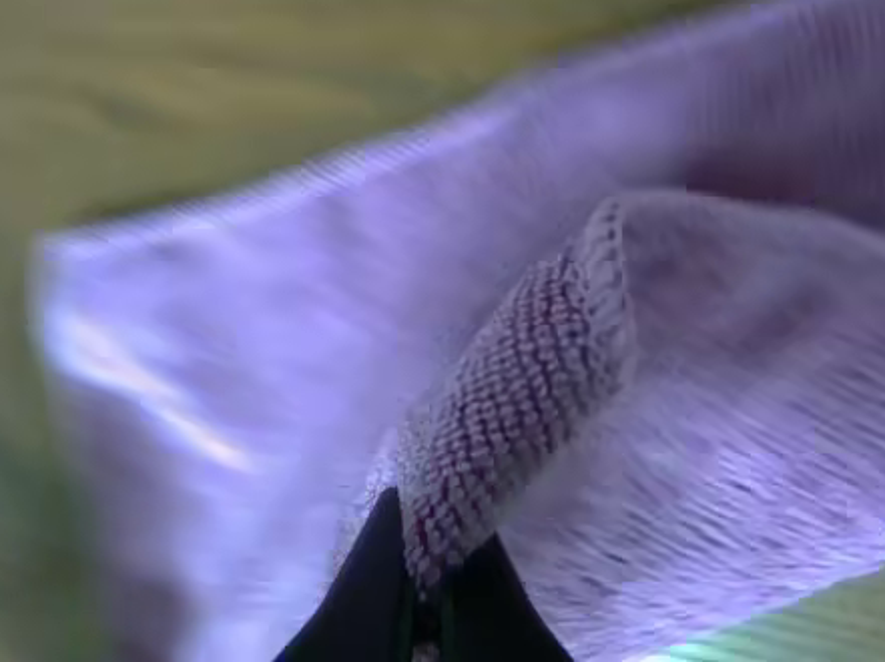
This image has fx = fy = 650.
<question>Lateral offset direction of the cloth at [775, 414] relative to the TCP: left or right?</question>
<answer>right</answer>
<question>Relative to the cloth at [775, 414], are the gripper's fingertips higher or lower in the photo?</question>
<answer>lower</answer>
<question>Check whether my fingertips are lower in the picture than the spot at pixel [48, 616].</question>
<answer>no</answer>
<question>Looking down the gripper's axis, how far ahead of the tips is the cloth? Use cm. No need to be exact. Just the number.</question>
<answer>4</answer>
